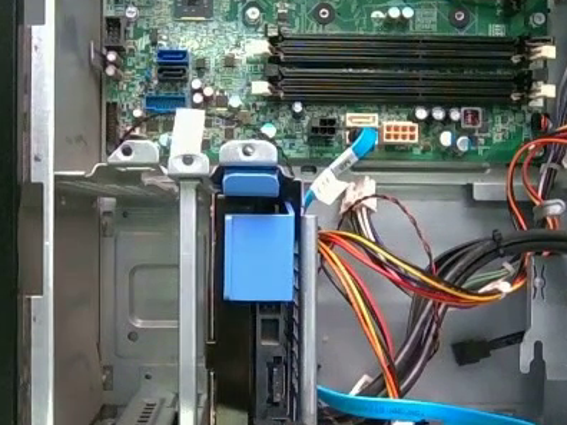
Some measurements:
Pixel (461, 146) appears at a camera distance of 0.317m.
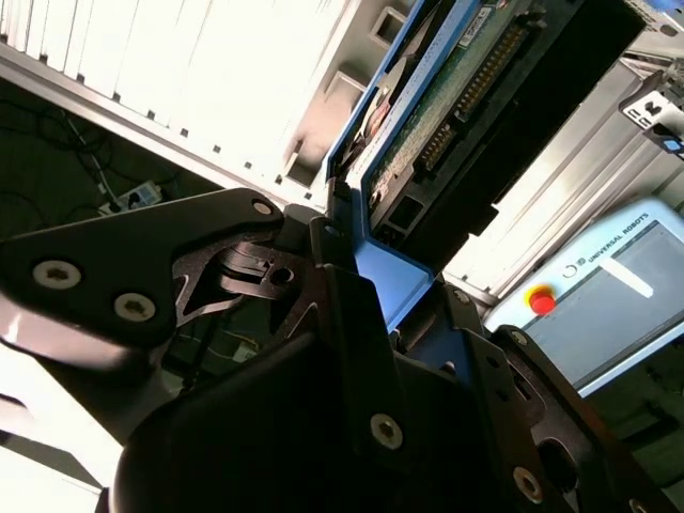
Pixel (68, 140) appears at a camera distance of 1.345m.
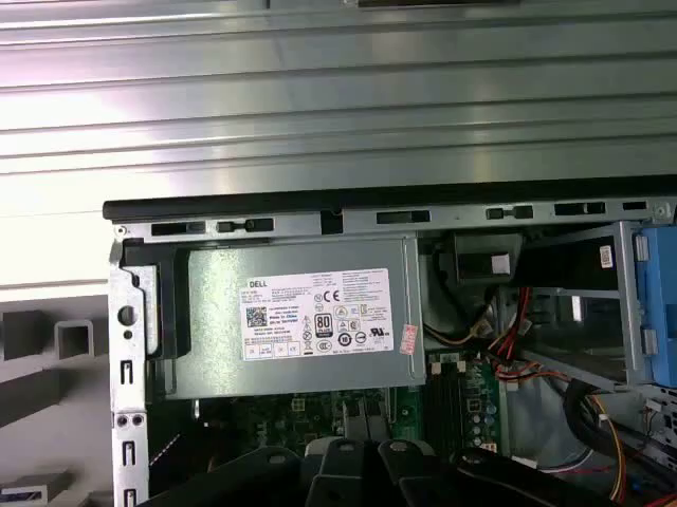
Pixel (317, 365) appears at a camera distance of 0.215m.
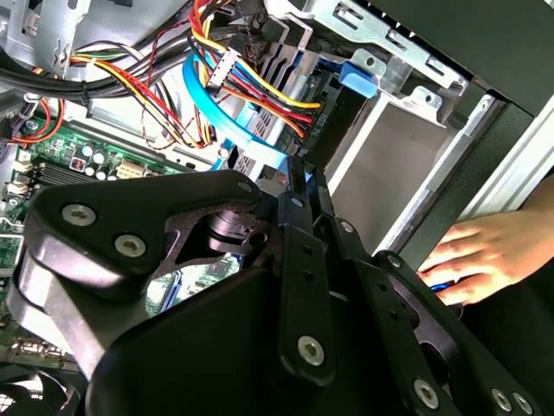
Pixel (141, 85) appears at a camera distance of 0.213m.
